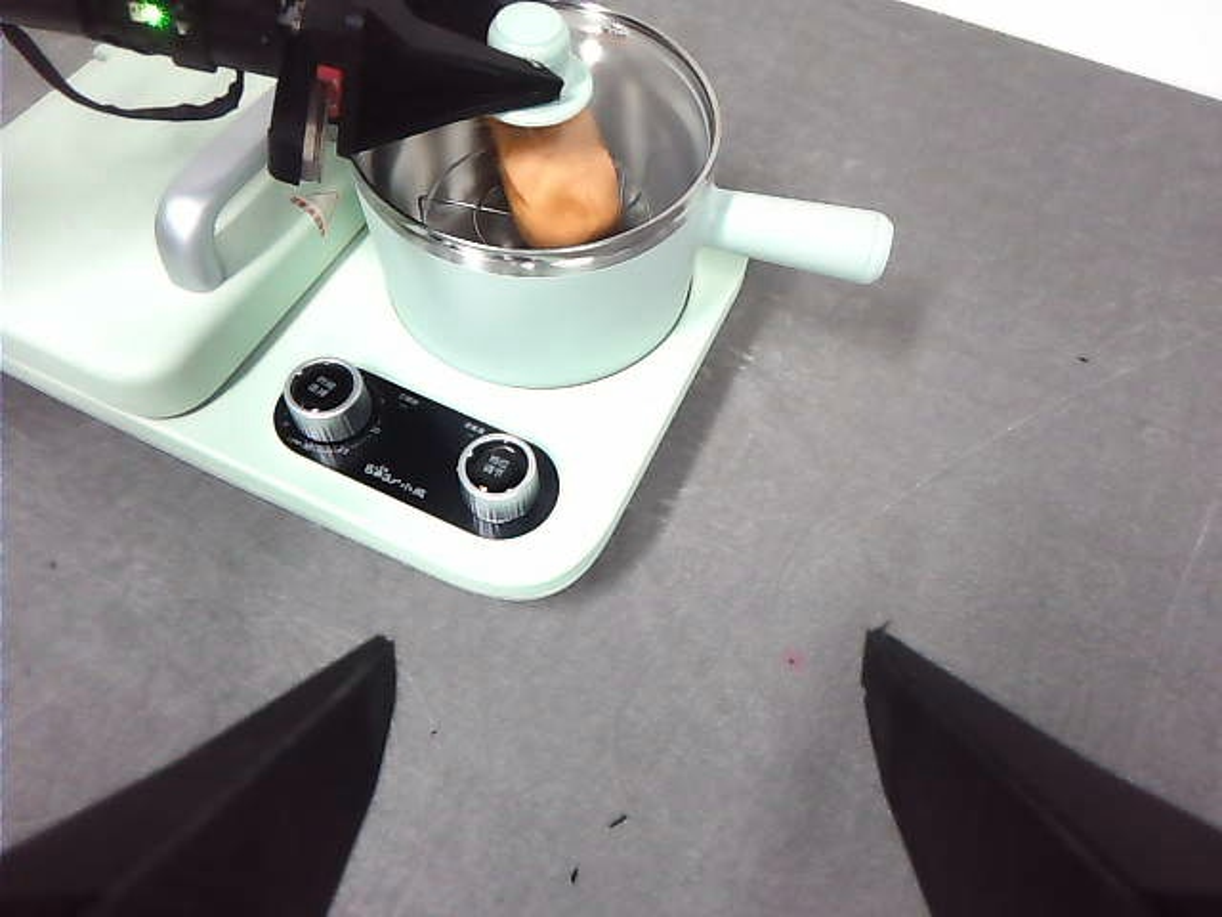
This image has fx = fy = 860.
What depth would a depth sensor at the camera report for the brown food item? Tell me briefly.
0.36 metres from the camera.
